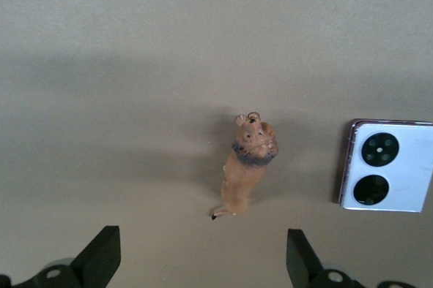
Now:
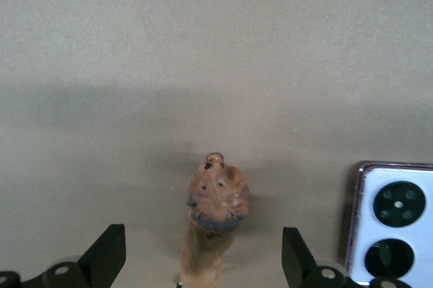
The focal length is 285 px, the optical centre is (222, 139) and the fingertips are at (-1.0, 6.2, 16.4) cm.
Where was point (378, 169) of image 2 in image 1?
[366, 124]
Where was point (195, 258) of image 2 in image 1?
[235, 188]
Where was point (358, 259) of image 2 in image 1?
[349, 190]
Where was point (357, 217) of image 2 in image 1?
[350, 160]
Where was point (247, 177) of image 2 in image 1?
[274, 130]
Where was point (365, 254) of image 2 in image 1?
[354, 186]
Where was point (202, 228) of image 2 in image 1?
[244, 164]
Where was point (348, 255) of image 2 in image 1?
[342, 189]
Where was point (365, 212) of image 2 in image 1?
[355, 156]
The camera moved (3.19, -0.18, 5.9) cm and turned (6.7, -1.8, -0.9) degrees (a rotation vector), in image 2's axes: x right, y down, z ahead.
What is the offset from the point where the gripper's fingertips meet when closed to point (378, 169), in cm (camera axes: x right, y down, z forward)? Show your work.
Match in image 1: (366, 124)
Lens distortion: small
Without the rotation = (366, 124) rotated by (-6.7, 1.8, 0.9) degrees = (378, 160)
Parallax in y = 160 - 169 = -9 px, too small to triangulate
Depth by eye ≈ 17.5 cm
Right of the camera = (x - centre x) × depth / focal length = (378 - 222) × 17.5 / 285 = 9.6 cm
Down from the camera = (y - centre y) × depth / focal length = (169 - 139) × 17.5 / 285 = 1.8 cm
Offset = (right, down, depth) - fingertips = (9.6, 1.8, 17.5) - (-1.0, 6.2, 16.4) = (10.6, -4.4, 1.1) cm
If I closed now, would that point be between the fingertips? no
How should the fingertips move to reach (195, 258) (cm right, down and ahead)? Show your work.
Match in image 1: (235, 188)
Lens distortion: small
Without the rotation = (235, 188) rotated by (-6.7, 1.8, 0.9) degrees = (243, 224)
Parallax in x = 243 - 195 = 48 px
Pixels from centre = 243 - 222 = 21 px
Depth = (focal length × move right - pixels from centre × move ahead) / parallax = (285 × 3.19 - 21 × 5.9) / 48 = (909.15 - 123.9) / 48 = 785.25 / 48 = 16.4 cm
Right of the camera = (x - centre x) × depth / focal length = (195 - 222) × 16.4 / 285 = -1.6 cm
Down from the camera = (y - centre y) × depth / focal length = (258 - 139) × 16.4 / 285 = 6.8 cm
Offset = (right, down, depth) - fingertips = (-1.6, 6.8, 16.4) - (-1.0, 6.2, 16.4) = (-0.6, 0.6, 0.0) cm
If I closed now, would that point be between the fingertips? yes
